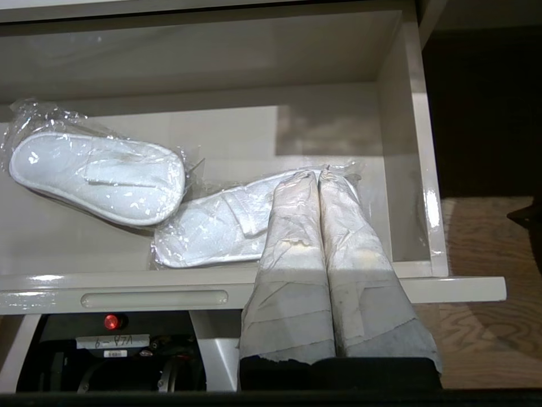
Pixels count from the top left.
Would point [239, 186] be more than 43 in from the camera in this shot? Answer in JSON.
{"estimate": false}
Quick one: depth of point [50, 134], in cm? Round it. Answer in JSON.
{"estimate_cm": 53}
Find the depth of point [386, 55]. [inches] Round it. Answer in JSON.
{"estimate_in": 18}
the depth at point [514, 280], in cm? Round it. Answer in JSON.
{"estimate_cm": 83}
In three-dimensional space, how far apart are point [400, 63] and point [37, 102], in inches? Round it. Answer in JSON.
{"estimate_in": 20}
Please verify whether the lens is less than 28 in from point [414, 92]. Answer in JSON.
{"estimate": true}
